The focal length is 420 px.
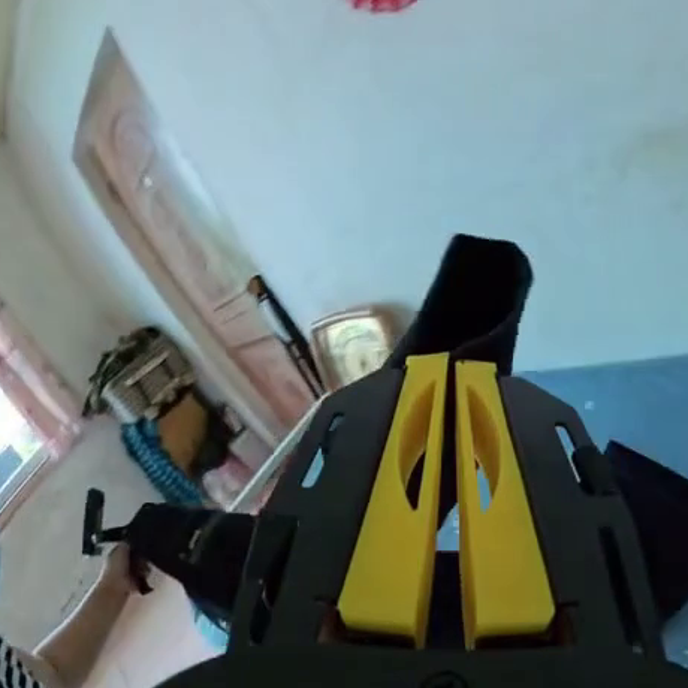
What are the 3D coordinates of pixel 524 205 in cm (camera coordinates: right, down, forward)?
(38.8, -31.7, 86.1)

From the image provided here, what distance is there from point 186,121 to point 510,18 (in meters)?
1.17

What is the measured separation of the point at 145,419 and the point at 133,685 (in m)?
1.70

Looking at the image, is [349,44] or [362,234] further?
[362,234]

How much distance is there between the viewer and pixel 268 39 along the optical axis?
1.00 m

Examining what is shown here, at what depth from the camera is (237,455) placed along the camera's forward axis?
2.83 m

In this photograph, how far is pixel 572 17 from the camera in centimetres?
57.1

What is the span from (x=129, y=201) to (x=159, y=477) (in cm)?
186.8

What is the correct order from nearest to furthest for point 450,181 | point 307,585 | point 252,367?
point 307,585, point 450,181, point 252,367

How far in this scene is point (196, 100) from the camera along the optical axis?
51.52 inches

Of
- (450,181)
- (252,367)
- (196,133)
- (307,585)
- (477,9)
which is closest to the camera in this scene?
(307,585)

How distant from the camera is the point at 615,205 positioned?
2.384 feet

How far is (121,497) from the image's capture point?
10.326 feet

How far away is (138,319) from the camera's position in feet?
9.52

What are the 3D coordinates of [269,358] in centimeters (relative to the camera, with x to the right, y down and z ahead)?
(-39.7, 7.1, 227.3)

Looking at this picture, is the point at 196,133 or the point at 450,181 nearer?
the point at 450,181

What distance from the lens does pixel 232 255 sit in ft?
6.06

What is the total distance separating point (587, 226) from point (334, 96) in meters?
0.70

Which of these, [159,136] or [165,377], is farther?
[165,377]

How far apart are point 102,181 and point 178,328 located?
978 millimetres

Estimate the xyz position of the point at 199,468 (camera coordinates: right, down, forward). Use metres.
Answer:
(-0.993, 0.805, 2.743)

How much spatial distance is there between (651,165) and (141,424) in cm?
291.2

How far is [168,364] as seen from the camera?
2623 millimetres
